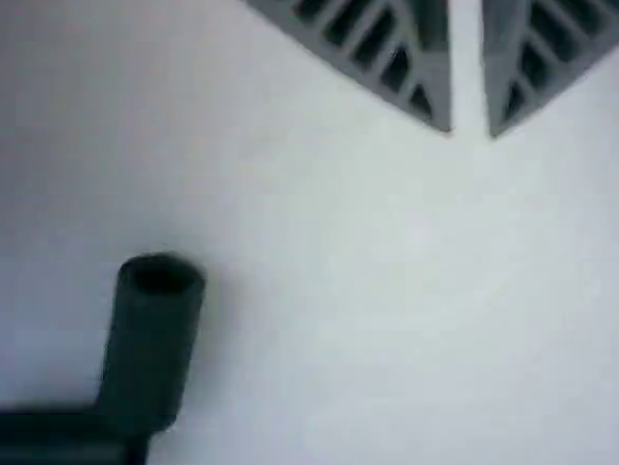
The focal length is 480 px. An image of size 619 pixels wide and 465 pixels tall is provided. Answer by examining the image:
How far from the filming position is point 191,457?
180 mm

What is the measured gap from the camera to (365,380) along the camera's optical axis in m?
0.19

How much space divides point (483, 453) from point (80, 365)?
16.2cm

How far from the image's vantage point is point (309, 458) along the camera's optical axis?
179 millimetres

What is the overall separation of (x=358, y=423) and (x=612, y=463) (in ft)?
0.31

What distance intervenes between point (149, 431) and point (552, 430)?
149 millimetres

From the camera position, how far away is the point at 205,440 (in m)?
0.18

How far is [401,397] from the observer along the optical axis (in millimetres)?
190

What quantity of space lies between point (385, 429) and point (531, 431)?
55 mm

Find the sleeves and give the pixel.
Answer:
(152, 336)

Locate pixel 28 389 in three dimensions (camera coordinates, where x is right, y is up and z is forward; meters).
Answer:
(-0.111, -0.062, 0.194)

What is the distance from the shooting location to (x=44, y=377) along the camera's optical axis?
196mm

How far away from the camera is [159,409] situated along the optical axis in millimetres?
169

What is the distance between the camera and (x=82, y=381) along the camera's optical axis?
196mm

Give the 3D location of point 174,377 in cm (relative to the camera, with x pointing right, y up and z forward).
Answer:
(-4.7, -5.1, 17.0)
